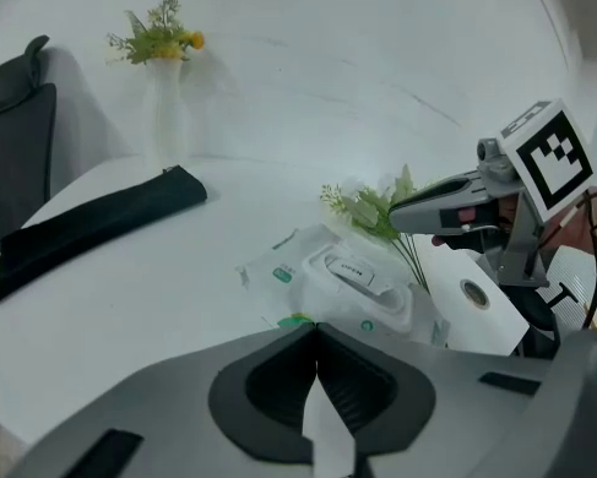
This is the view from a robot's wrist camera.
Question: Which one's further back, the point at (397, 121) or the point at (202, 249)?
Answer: It's the point at (397, 121).

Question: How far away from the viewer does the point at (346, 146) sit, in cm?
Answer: About 52.3 cm.

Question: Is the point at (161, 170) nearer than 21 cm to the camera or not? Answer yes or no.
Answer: no

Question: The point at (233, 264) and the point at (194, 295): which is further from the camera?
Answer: The point at (233, 264), by depth.

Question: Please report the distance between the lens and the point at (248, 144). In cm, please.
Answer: The point at (248, 144) sits about 47.9 cm away.

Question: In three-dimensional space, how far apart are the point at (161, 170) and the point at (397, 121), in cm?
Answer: Somewhere around 68.1 cm.

